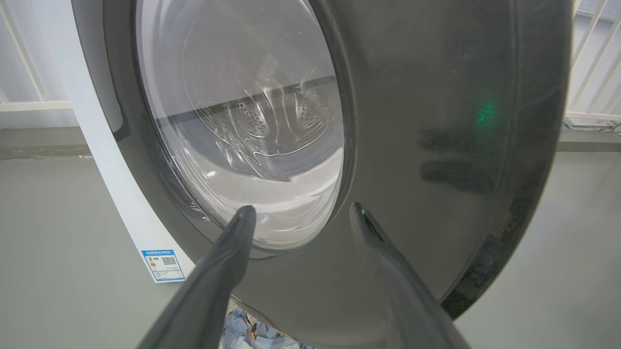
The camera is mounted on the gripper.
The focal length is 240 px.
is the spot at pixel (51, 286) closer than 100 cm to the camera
yes

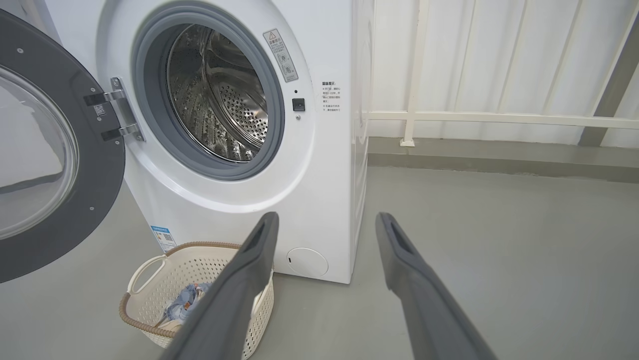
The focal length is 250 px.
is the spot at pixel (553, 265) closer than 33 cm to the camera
no

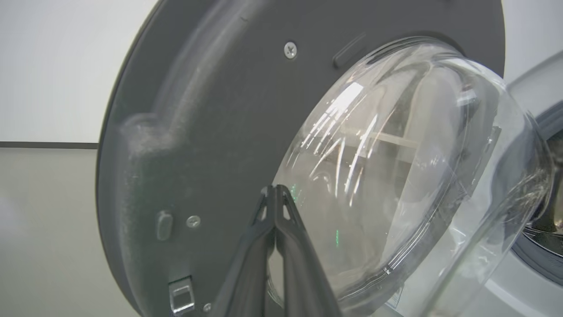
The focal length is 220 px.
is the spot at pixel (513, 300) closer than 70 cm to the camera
yes

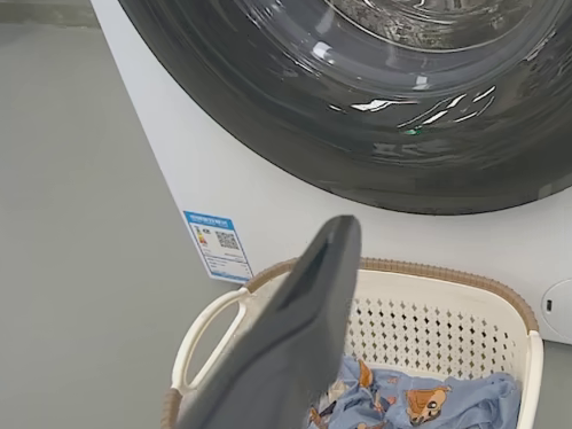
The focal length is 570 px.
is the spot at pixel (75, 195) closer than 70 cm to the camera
no

